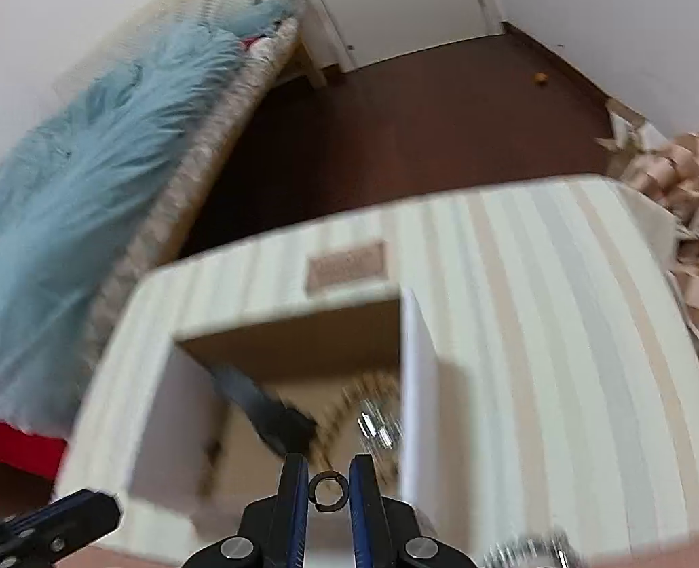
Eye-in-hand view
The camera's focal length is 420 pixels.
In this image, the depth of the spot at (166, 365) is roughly 270 millimeters.
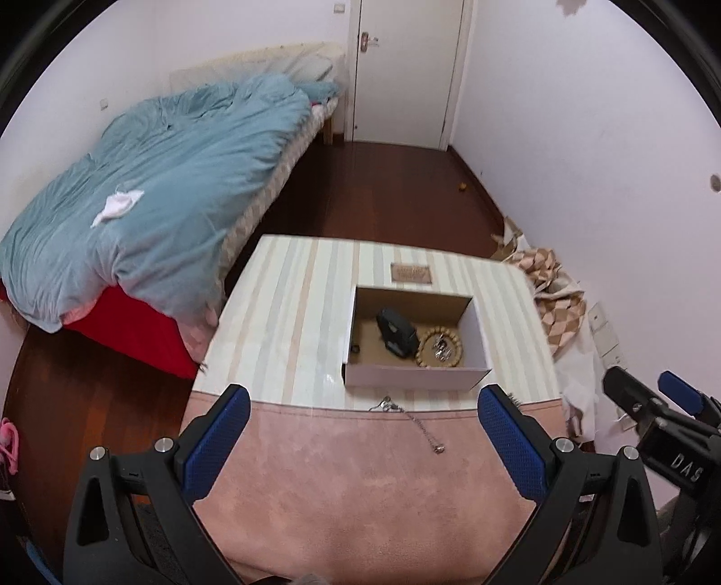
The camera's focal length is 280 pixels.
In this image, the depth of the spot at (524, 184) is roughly 1126 millimeters.
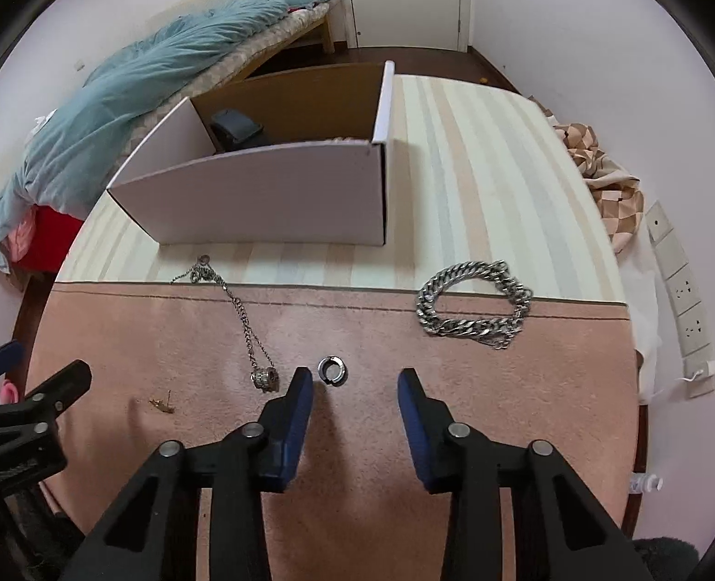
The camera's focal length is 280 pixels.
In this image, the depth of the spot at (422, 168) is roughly 195 millimeters.
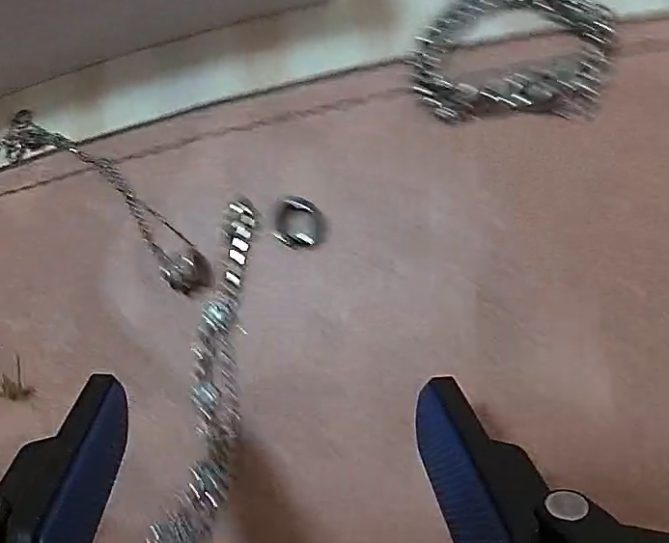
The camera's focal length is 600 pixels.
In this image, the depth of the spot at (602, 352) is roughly 140 millimeters.
